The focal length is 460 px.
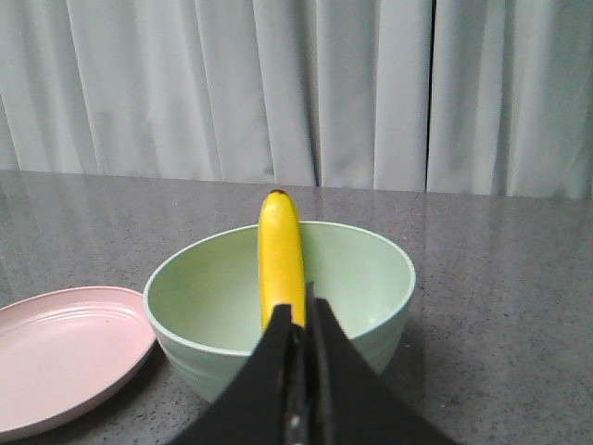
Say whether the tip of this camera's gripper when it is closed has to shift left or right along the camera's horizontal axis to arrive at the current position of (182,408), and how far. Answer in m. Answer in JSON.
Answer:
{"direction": "left", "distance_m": 0.088}

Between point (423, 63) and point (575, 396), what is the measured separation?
532mm

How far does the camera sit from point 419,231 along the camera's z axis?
0.640 meters

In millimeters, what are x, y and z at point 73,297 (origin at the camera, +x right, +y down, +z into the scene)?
(-233, 90, 487)

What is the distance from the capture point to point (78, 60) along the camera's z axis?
949mm

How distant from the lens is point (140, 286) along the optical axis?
54.8 centimetres

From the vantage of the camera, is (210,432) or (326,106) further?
(326,106)

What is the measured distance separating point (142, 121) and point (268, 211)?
0.645 m

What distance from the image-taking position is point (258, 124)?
2.805 feet

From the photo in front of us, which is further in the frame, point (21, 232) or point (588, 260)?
point (21, 232)

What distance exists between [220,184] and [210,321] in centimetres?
54.0

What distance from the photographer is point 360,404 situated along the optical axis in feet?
0.231

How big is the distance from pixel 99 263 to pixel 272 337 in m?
0.581

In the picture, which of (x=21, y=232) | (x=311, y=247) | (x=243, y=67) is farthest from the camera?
(x=243, y=67)

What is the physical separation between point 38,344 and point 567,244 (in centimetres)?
60.6

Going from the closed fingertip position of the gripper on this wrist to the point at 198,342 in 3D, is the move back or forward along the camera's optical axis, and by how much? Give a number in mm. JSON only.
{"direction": "forward", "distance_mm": 257}

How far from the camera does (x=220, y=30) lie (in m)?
0.813

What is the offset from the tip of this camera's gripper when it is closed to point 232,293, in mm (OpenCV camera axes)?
(-60, 44, 307)

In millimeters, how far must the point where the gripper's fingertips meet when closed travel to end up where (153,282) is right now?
259

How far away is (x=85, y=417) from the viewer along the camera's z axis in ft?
1.154

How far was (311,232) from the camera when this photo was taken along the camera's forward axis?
43.4cm

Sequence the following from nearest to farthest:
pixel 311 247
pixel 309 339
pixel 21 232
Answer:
1. pixel 309 339
2. pixel 311 247
3. pixel 21 232

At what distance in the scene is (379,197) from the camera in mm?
782

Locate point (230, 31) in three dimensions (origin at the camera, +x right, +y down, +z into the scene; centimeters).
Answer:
(-11.2, -31.8, 80.8)

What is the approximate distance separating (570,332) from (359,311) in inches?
7.50

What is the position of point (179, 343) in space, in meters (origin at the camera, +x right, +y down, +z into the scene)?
(-0.068, 0.079, 0.274)

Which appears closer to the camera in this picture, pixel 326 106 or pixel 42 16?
pixel 326 106
